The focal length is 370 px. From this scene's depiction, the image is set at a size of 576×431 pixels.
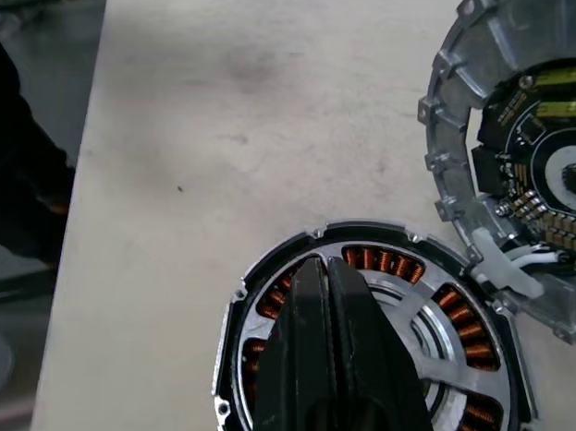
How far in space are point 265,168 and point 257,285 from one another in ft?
0.321

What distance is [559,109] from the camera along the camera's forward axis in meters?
0.092

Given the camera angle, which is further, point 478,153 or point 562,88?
point 478,153

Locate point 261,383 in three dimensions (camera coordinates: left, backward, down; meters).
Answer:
(0.005, -0.066, 0.030)

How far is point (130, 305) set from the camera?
5.99 inches

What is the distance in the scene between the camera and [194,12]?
29.0 centimetres

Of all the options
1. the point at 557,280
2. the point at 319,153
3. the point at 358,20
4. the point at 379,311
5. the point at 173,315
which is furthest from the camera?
the point at 358,20

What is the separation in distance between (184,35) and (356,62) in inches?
5.12

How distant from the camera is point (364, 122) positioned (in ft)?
0.697

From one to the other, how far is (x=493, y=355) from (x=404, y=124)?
0.475ft

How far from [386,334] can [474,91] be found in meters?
0.072

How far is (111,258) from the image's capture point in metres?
0.165

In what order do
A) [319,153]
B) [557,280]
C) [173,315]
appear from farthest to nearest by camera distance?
1. [319,153]
2. [173,315]
3. [557,280]

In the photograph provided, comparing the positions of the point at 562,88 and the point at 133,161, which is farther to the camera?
the point at 133,161

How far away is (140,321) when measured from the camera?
14.8 cm

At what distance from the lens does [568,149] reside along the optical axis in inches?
3.66

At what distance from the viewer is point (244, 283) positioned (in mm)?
107

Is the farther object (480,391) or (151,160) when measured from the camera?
(151,160)

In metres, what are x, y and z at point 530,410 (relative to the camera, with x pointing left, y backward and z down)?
(-0.061, -0.091, 0.049)

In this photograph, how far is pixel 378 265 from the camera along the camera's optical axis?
0.371 ft

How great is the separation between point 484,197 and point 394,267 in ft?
0.125

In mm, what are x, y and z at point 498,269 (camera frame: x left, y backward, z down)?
(-62, -106, 16)

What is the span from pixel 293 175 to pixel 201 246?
6.0 cm
